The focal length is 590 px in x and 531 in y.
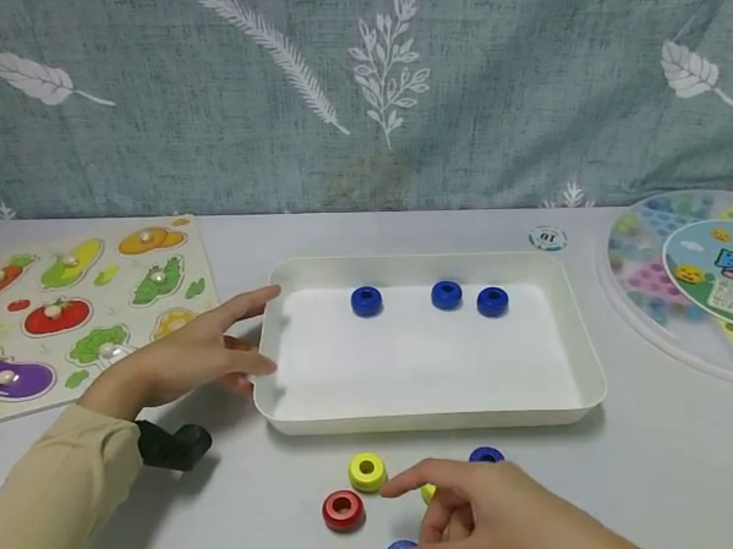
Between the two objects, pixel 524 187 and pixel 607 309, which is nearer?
pixel 607 309

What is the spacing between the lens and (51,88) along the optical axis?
0.57 m

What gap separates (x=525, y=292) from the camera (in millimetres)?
566

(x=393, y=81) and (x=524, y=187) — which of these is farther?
(x=524, y=187)

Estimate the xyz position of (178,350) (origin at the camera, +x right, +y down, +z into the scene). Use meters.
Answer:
(-0.130, 0.059, 0.416)

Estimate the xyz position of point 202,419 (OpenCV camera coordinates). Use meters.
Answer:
(-0.129, 0.127, 0.469)

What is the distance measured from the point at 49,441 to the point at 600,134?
23.00 inches

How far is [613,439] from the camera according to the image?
45.2 cm

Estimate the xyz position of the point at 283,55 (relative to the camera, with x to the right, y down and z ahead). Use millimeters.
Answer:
(-76, -223, 555)

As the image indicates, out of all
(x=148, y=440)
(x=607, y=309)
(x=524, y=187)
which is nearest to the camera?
(x=148, y=440)

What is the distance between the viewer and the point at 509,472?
0.32 meters

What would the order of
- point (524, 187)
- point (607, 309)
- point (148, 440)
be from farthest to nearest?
point (524, 187)
point (607, 309)
point (148, 440)

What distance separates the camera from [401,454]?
44.8cm

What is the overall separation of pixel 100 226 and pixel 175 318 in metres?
0.19

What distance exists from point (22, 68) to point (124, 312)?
26.2 centimetres

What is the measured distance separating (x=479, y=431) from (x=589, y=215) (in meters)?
0.32

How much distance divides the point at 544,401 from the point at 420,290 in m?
0.17

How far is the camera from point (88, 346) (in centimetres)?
52.4

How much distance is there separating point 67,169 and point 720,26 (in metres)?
0.66

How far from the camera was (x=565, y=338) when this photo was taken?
1.725ft

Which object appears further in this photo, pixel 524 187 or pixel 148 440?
pixel 524 187

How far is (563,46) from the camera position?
0.57 m

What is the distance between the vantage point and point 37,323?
0.55 metres
